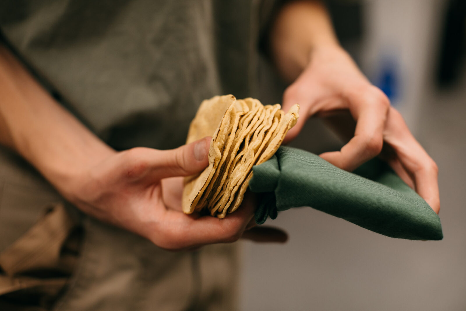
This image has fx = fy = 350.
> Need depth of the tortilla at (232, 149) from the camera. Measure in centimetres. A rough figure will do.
about 28cm
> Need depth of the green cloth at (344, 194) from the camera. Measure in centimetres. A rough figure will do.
about 25cm
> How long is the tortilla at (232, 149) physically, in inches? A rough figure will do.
about 4in
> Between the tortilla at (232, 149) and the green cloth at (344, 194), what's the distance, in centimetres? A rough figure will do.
about 9cm
